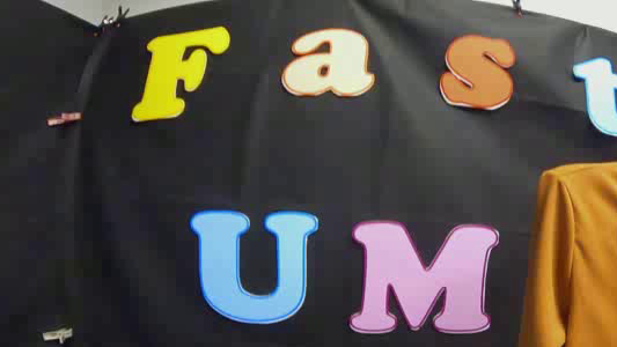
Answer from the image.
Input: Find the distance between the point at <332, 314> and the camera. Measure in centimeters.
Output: approx. 89.4 centimeters
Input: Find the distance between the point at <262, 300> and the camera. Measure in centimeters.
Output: approx. 91.4 centimeters
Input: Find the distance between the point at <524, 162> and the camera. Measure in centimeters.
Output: approx. 90.2 centimeters
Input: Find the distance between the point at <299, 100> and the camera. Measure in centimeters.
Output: approx. 99.3 centimeters
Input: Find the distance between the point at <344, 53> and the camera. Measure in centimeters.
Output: approx. 100.3 centimeters
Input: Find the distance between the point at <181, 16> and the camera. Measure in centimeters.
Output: approx. 110.0 centimeters
